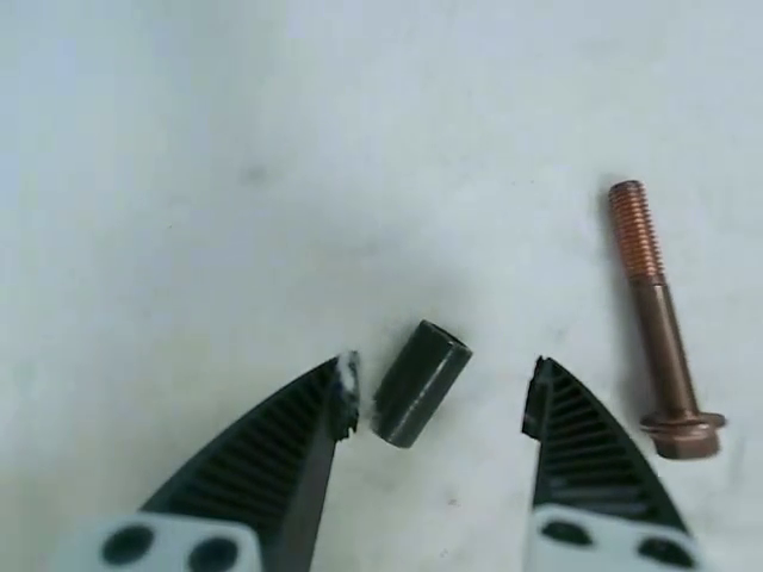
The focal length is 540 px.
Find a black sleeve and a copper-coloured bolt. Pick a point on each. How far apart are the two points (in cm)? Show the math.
Black sleeve: at (420, 384), depth ≈ 15.9 cm
Copper-coloured bolt: at (662, 323), depth ≈ 15.5 cm
Gap across the image ≈ 7.2 cm
Depth gap = 15.9 − 15.5 = 0.4 cm
Straight-line distance = √(gap across the image² + depth gap²) = √(7.2² + 0.4²) = 7.2 cm
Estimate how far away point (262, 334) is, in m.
0.182
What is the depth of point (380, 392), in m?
0.167
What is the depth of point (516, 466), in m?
0.166
